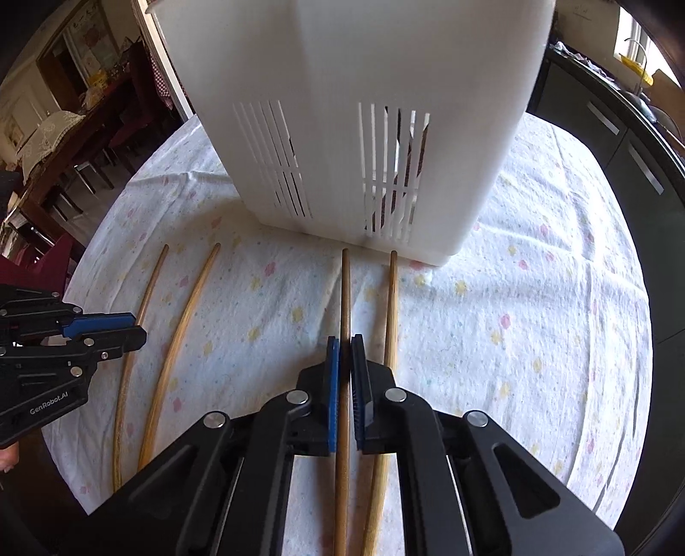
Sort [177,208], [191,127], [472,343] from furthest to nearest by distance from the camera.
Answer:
[191,127] → [177,208] → [472,343]

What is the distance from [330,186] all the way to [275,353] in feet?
0.296

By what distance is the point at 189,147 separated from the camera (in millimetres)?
251

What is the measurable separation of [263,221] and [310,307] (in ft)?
0.229

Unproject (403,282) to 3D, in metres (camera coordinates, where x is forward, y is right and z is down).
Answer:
(0.145, 0.036, 0.000)

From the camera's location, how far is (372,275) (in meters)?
0.149

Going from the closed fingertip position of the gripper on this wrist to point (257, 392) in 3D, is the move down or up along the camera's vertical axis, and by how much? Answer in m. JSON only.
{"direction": "down", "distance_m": 0.022}

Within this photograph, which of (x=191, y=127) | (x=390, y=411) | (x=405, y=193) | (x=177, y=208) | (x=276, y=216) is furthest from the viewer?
(x=191, y=127)

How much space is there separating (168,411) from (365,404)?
131mm

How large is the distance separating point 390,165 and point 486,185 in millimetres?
38

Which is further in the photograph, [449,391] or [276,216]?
[276,216]

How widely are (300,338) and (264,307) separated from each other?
1.14 inches

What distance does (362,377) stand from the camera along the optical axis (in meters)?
0.087

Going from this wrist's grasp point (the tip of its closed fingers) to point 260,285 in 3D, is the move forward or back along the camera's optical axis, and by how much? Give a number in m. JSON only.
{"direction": "forward", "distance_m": 0.025}

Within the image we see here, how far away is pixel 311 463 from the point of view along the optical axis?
0.356ft

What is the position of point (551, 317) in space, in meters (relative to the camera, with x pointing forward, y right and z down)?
(0.126, 0.134, 0.023)

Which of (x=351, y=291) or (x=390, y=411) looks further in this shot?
(x=351, y=291)

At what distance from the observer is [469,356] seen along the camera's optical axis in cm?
12.4

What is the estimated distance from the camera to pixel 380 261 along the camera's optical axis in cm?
15.1

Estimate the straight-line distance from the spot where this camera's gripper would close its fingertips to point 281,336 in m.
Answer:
0.035

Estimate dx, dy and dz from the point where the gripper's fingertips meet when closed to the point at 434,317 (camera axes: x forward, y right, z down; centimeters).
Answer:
(0.8, 5.0, -1.8)

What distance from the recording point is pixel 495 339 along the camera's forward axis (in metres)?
0.126

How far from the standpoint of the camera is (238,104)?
0.275ft

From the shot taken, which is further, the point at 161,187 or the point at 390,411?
the point at 161,187

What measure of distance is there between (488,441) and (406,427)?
0.023 m

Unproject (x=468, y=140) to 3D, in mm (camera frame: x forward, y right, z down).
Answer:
(69, 41, -46)

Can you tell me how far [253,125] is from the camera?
0.093 metres
